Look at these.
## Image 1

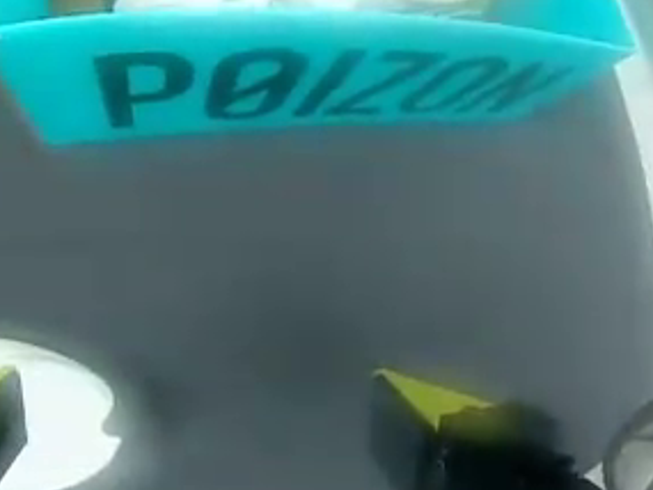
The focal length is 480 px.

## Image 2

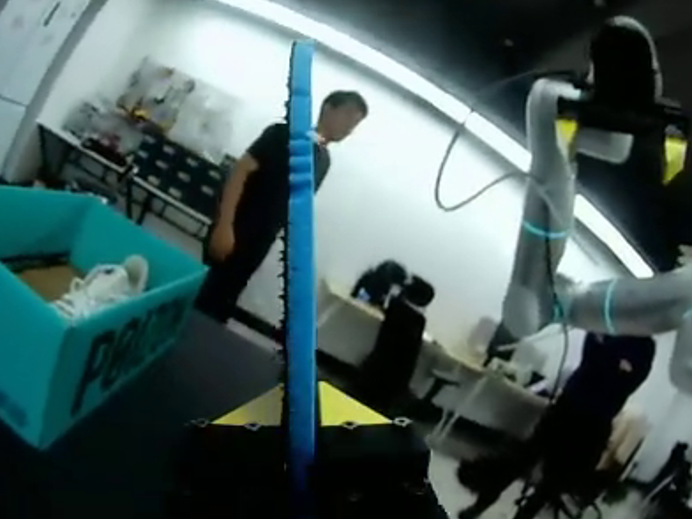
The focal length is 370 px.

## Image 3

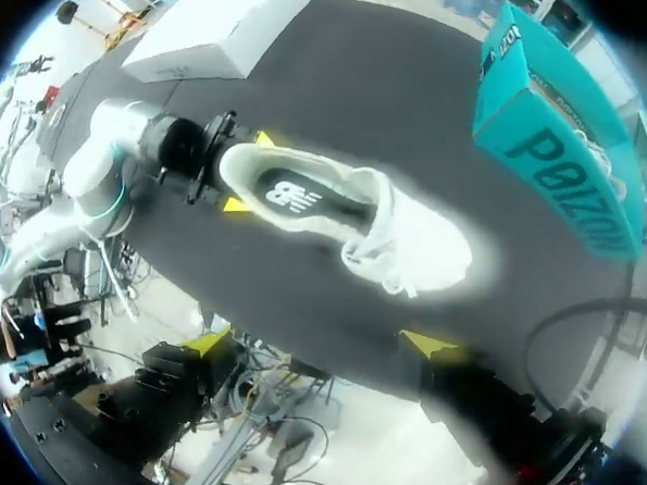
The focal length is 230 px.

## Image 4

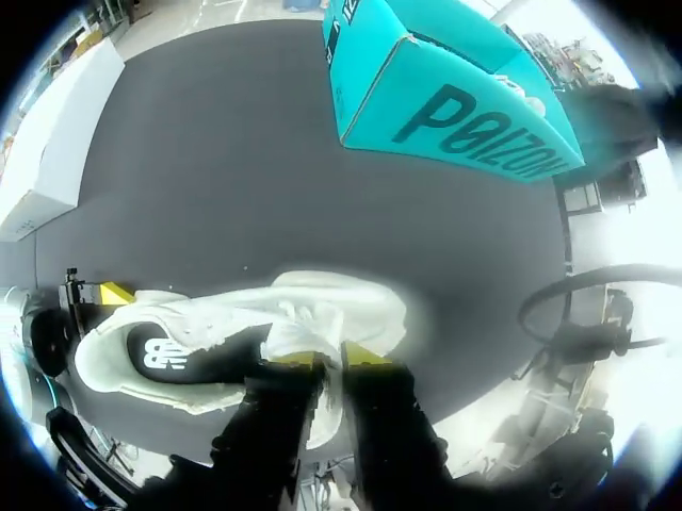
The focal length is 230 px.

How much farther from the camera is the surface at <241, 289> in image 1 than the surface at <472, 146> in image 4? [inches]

4.5

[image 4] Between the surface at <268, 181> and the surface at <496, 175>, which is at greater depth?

surface at <496, 175>

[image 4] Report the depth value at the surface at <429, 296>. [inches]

9.9

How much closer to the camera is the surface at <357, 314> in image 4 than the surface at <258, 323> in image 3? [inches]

6.2

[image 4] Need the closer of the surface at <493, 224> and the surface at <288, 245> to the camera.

surface at <288, 245>

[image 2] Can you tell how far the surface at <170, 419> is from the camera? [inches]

16.5

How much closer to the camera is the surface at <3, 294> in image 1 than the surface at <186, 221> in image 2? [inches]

109.4

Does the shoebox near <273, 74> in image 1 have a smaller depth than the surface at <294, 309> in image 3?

Yes

